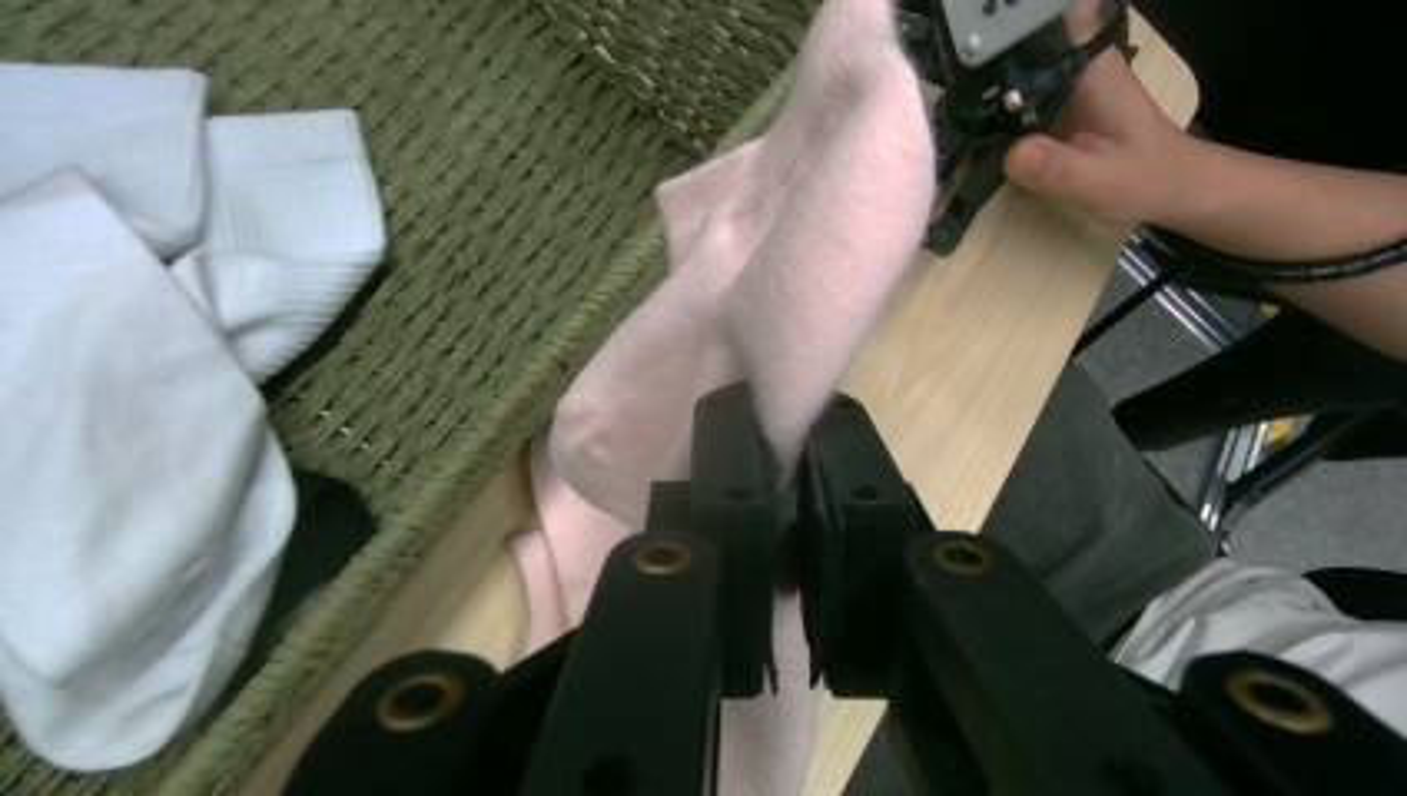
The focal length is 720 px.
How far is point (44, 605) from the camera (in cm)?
18.6
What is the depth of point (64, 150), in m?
0.234
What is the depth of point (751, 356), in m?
0.113
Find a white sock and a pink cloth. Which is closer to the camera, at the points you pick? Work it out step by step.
White sock: at (147, 482), depth: about 20.2 cm
Pink cloth: at (798, 213), depth: about 9.4 cm
Comparison: 9.4 < 20.2
Closer: pink cloth
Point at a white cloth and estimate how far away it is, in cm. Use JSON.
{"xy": [1252, 608], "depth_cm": 42.5}
